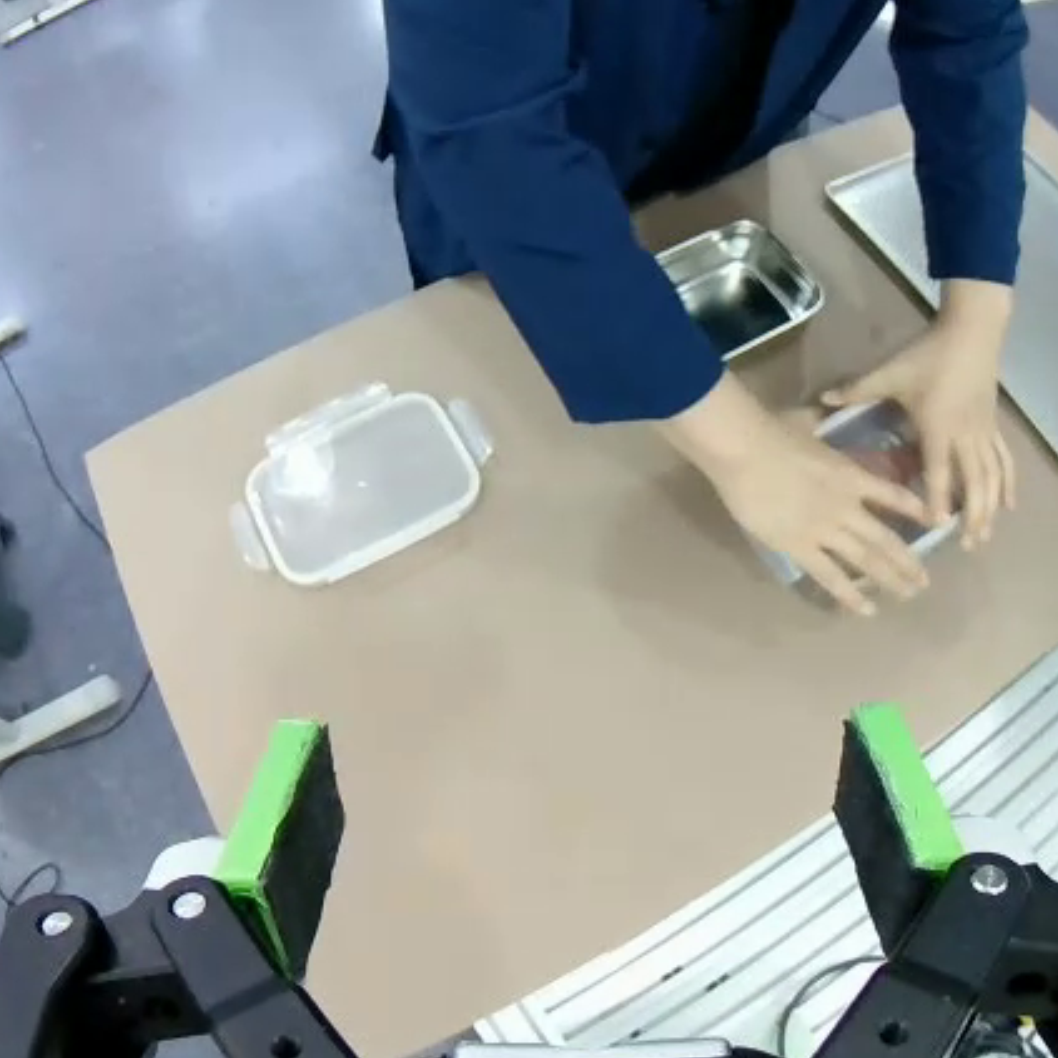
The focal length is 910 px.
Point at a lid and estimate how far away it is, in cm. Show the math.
Location: (369, 472)
Edge pixels: (240, 538), (475, 420)
Span in the image = √((475 − 240)² + (538 − 420)²) = 263 px
True span ≈ 22.8 cm
Depth = focal length × true span ÷ span in the image = 910 × 22.8 ÷ 263 = 78.9 cm
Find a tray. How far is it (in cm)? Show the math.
Location: (748, 294)
Edge pixels: (713, 231), (777, 336)
Span in the image = √((777 − 713)² + (336 − 231)²) = 123 px
True span ≈ 11.8 cm
Depth = focal length × true span ÷ span in the image = 910 × 11.8 ÷ 123 = 87.3 cm
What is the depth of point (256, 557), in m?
0.725
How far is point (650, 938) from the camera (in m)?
0.722
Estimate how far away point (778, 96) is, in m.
0.745
